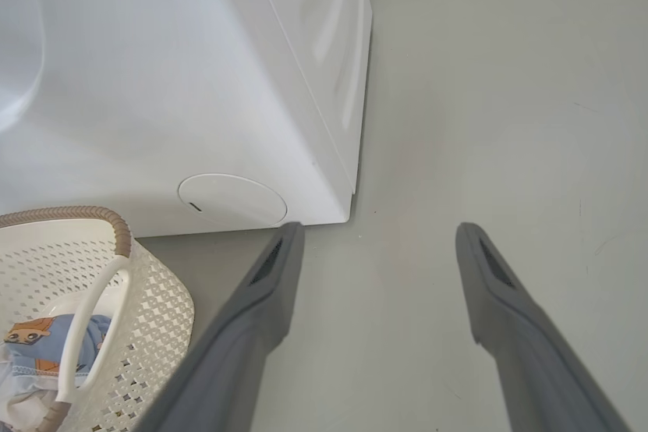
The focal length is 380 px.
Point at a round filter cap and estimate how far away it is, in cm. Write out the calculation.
Pixel: (231, 198)
Endpoints: (183, 202), (285, 202)
Size in the image = 285 - 183 = 102 px
Real size ≈ 10.7 cm
Distance from the camera = focal length × real size / size in the image = 380 × 10.7 / 102 = 39.9 cm
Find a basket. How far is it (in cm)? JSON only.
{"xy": [165, 297], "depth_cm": 35.0}
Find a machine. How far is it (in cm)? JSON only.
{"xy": [141, 47], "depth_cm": 23.0}
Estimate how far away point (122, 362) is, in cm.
28.5
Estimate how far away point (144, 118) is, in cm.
28.3
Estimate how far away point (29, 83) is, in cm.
27.0
